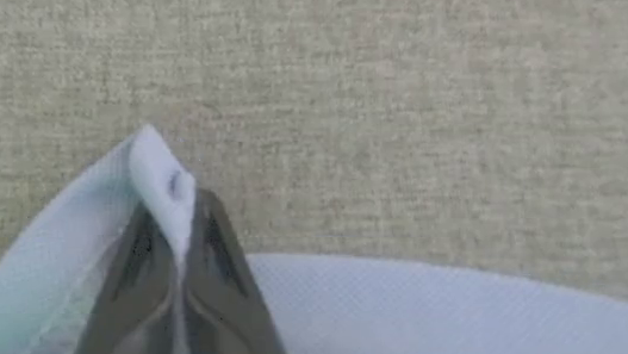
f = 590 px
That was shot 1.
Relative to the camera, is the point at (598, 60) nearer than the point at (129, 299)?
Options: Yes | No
No
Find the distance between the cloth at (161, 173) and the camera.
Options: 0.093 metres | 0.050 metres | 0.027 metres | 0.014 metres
0.093 metres
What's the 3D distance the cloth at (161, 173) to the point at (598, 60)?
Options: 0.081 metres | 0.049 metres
0.081 metres
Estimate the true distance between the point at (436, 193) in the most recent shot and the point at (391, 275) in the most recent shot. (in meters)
0.016 metres.
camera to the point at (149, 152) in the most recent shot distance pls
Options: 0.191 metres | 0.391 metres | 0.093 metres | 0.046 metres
0.093 metres
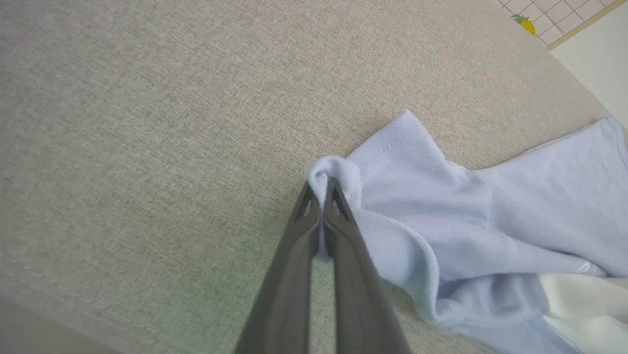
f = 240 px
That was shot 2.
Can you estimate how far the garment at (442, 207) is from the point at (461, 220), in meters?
0.020 metres.
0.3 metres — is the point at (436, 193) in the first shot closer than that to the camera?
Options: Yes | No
Yes
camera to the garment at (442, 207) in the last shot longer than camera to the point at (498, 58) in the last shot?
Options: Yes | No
No
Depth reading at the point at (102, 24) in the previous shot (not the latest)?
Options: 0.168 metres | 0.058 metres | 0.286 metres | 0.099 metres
0.099 metres
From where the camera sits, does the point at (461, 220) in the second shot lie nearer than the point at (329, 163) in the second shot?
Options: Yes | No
No
